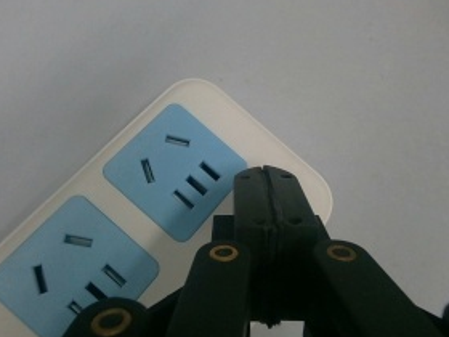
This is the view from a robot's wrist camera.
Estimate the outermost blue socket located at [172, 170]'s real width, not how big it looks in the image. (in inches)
1.3in
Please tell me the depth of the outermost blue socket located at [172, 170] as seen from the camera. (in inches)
4.4in
